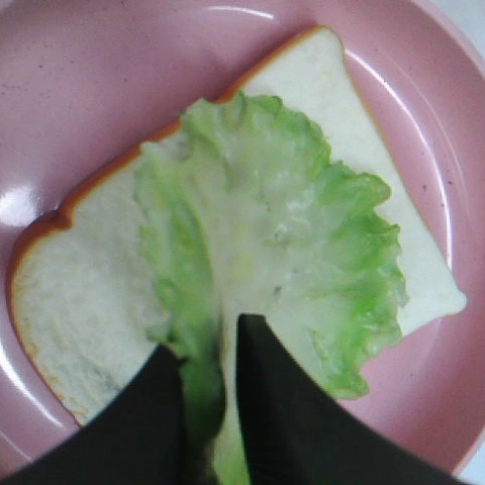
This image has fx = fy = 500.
> How much do the fingers need to go left or right to get in line with the plate @ (40, 90)? Use inches.
2.1 inches left
> What is the forward (approach-axis) distance from the jaw tips to the plate @ (40, 90)? Use inches.
2.2 inches
> Determine, in the wrist camera frame, whether the TCP must shift up or down to point straight at the plate @ (40, 90).
Up
